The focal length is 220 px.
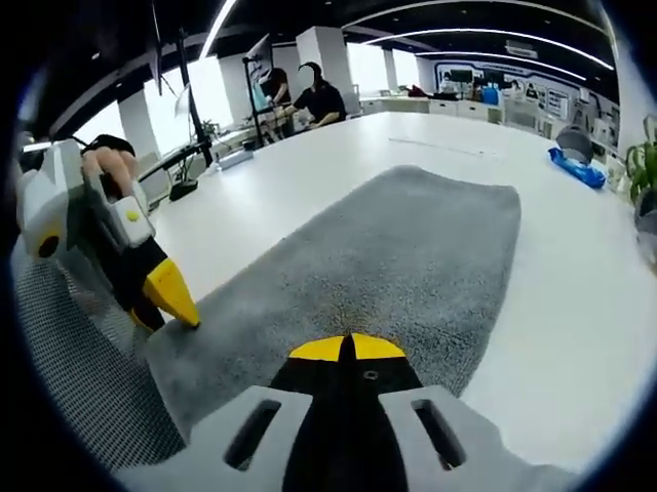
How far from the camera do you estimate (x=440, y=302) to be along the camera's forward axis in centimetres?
12.4

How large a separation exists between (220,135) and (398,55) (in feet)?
17.155

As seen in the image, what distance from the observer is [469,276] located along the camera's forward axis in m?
0.136

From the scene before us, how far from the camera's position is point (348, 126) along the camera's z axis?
0.758 metres

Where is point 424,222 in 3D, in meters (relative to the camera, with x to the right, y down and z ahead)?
(0.079, -0.015, 0.195)

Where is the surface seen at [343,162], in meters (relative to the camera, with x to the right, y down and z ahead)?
(0.005, -0.143, 0.391)

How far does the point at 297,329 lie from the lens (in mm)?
126

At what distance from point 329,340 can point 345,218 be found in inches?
5.45

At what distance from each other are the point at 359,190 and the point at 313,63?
203.4cm

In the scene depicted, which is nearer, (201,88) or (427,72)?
(201,88)

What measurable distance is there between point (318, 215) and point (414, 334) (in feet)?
0.516

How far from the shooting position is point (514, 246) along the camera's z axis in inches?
5.88

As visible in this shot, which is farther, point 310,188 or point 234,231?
point 310,188

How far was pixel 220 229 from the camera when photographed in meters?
0.272

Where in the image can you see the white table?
(575, 297)

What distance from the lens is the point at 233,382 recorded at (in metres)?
0.099

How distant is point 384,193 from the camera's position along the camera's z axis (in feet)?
0.823

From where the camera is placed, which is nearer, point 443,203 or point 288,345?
point 288,345
